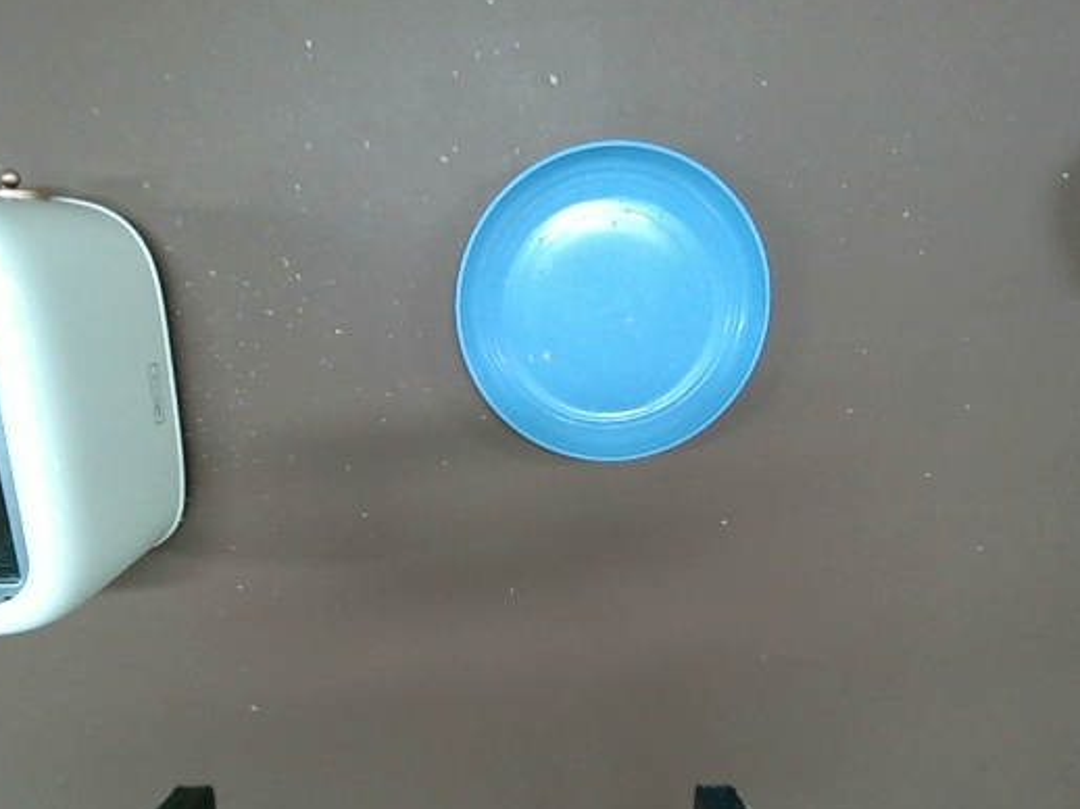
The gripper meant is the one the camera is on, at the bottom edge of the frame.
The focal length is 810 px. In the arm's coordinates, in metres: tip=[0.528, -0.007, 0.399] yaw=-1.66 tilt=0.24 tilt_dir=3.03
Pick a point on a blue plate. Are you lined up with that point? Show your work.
Blue plate: at (616, 280)
Going straight down, the gripper lands at: (495, 401)
Offset right in the image ≈ 0.080 m
Offset up in the image ≈ 0.073 m
Image right, in the arm's axes = (cos(yaw), sin(yaw)) = (cos(-1.66), sin(-1.66)) = (-0.089, -0.996)
Image up, in the arm's axes = (-sin(yaw), cos(yaw)) = (0.996, -0.089)
Move = offset right * image right + offset up * image up = 0.080 * (-0.089, -0.996) + 0.073 * (0.996, -0.089) = (0.066, -0.086) m
Goal = tip + move = (0.528, -0.007) + (0.066, -0.086) = (0.594, -0.093) m
Length of the move = sqrt(0.066^2 + (-0.086)^2) = 0.108 m
Lined up (within 0.02 m)? 0.108 >= 0.02, so no
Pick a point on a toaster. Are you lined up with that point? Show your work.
Toaster: at (9, 436)
Going straight down, the gripper lands at: (495, 401)
Offset right in the image ≈ -0.232 m
Offset up in the image ≈ 0.017 m (measured parallel to the ground, though from here the point appears below the landing spot)
Image right, in the arm's axes = (cos(yaw), sin(yaw)) = (cos(-1.66), sin(-1.66)) = (-0.089, -0.996)
Image up, in the arm's axes = (-sin(yaw), cos(yaw)) = (0.996, -0.089)
Move = offset right * image right + offset up * image up = -0.232 * (-0.089, -0.996) + 0.017 * (0.996, -0.089) = (0.038, 0.230) m
Goal = tip + move = (0.528, -0.007) + (0.038, 0.230) = (0.566, 0.223) m
Length of the move = sqrt(0.038^2 + 0.230^2) = 0.233 m
Lined up (within 0.02 m)? 0.233 >= 0.02, so no
